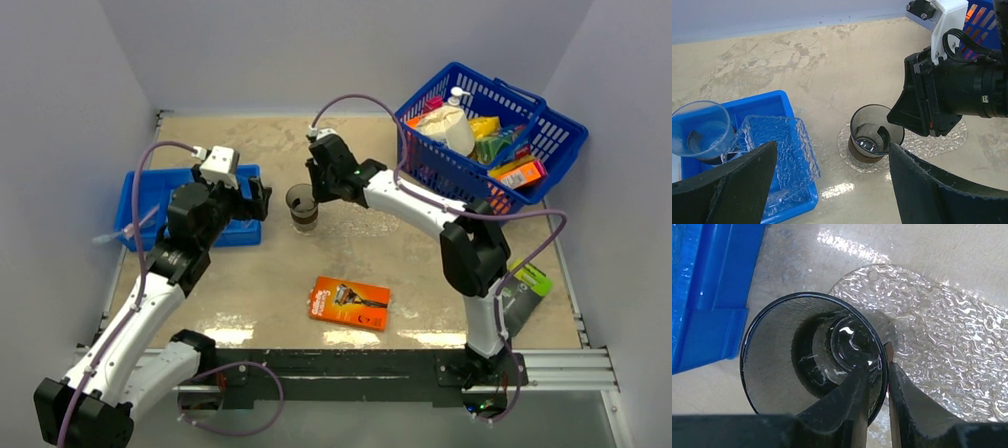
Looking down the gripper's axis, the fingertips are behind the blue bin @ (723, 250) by 0.100m.
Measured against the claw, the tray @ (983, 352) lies right.
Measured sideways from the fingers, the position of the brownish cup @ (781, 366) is 0.062m left.
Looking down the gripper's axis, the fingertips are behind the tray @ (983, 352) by 0.060m.
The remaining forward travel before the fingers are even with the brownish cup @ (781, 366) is 0.018m.
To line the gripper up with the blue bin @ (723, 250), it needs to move 0.116m left.
